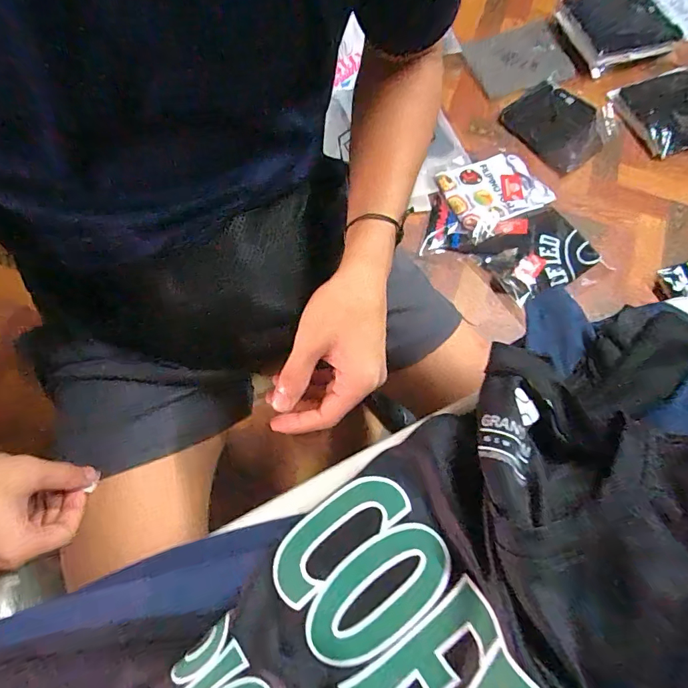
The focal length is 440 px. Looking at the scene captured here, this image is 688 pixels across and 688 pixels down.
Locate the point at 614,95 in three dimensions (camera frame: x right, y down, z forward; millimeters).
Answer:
(783, -717, 1262)

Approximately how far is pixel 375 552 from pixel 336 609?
37mm

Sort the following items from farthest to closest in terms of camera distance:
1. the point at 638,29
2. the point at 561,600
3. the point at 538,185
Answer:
the point at 638,29
the point at 538,185
the point at 561,600

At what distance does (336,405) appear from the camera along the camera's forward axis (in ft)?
1.11

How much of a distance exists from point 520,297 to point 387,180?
0.76 m

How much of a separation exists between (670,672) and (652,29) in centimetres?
181.8

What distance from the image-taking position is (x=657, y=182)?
1181 mm

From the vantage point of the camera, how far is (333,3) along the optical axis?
0.37 metres

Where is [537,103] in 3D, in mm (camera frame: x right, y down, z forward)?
(553, -688, 1248)

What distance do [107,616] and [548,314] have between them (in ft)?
1.20

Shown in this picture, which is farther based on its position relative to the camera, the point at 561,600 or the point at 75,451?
the point at 75,451

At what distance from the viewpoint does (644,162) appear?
3.910 feet

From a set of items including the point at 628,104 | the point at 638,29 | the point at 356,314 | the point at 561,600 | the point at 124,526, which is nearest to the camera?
the point at 561,600

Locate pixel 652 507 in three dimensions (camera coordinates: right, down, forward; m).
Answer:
(0.178, 0.095, 0.252)

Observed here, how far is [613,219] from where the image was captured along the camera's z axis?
3.836ft

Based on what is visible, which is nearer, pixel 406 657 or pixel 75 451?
pixel 406 657

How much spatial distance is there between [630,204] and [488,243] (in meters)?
0.45

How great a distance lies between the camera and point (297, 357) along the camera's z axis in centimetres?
33.3

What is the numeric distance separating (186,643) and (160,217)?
31.1 cm

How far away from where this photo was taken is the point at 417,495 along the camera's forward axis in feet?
0.90

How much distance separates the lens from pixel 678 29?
136.4cm

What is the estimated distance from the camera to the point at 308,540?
26.6cm

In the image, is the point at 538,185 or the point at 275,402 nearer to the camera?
the point at 275,402
